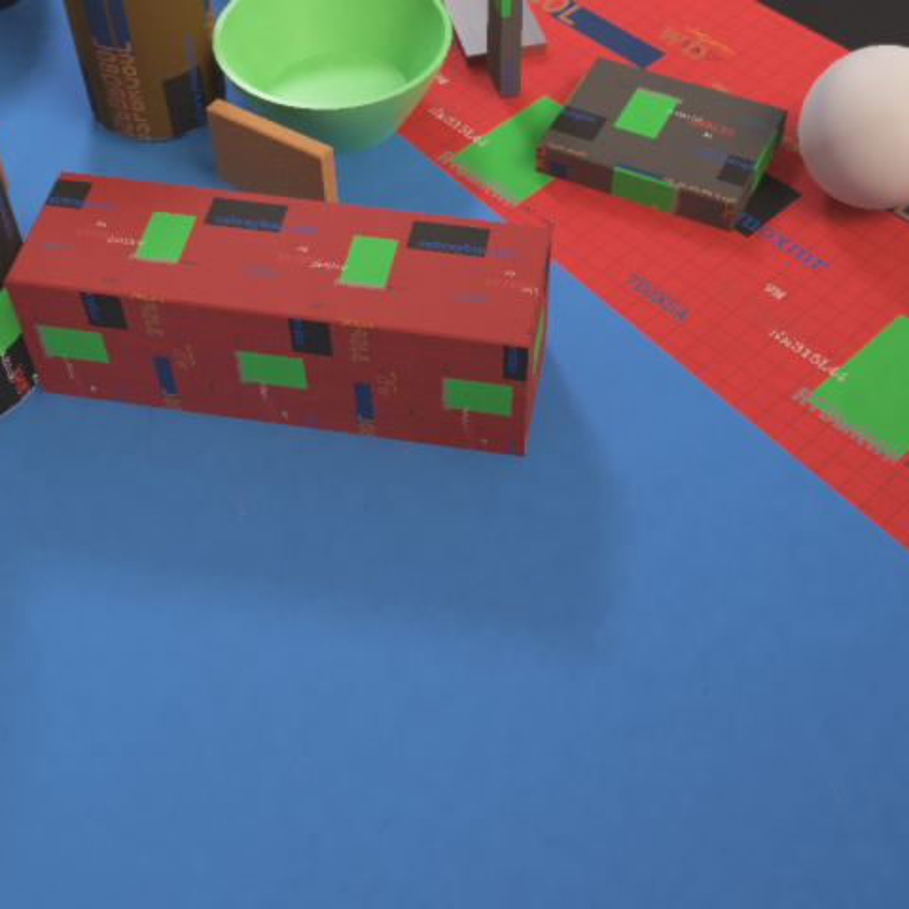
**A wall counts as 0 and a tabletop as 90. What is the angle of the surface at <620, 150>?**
90 deg

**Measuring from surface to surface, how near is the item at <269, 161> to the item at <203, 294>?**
41 millimetres

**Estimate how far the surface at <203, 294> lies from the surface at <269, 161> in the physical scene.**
102 millimetres

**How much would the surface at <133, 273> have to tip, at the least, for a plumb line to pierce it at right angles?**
0 deg

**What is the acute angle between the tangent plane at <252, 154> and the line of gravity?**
0 deg

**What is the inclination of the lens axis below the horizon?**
52 deg

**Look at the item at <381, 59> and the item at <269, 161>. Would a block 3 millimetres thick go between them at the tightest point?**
Yes

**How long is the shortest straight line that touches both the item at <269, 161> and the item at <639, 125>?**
77 millimetres

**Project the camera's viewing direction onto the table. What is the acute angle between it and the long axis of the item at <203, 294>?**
79 deg

